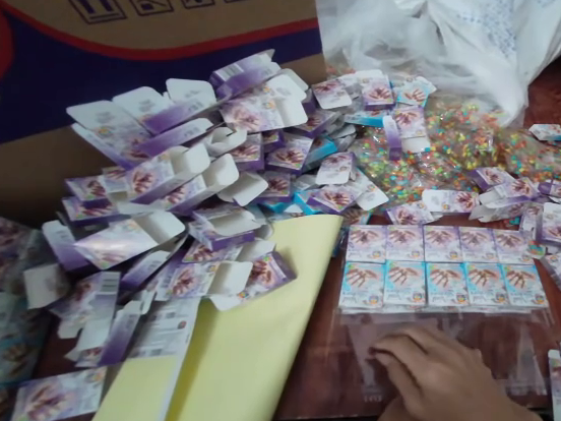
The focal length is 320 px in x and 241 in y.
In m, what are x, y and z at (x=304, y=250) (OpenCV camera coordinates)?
(0.026, 0.056, 0.344)

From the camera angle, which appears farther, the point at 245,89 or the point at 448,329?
the point at 245,89

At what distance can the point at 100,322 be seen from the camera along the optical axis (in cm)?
35.4

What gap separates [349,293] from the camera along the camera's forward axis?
0.30 m

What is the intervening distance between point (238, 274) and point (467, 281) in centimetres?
22.6

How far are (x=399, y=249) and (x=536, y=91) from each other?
2.122 feet

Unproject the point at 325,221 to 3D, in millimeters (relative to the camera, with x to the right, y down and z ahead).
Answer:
(49, 16, 359)

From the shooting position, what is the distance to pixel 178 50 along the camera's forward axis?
1.201 ft

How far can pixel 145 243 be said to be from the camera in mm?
375

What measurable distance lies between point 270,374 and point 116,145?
0.999 ft

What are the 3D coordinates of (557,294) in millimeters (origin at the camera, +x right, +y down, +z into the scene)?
(320, 137, 294)

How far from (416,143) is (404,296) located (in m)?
0.28

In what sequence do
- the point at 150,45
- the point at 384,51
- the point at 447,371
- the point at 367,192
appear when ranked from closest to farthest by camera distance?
1. the point at 447,371
2. the point at 150,45
3. the point at 367,192
4. the point at 384,51

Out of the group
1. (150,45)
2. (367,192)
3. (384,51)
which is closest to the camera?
(150,45)

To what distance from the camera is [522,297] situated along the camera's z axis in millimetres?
258

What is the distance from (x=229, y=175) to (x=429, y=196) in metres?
0.24

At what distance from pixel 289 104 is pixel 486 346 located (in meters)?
0.41

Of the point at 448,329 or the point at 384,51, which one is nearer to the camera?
the point at 448,329

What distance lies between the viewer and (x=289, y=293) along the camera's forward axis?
332 millimetres

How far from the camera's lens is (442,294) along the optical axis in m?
0.28

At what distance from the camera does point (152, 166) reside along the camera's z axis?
34.0 centimetres

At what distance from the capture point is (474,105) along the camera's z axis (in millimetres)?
450

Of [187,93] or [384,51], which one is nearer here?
[187,93]
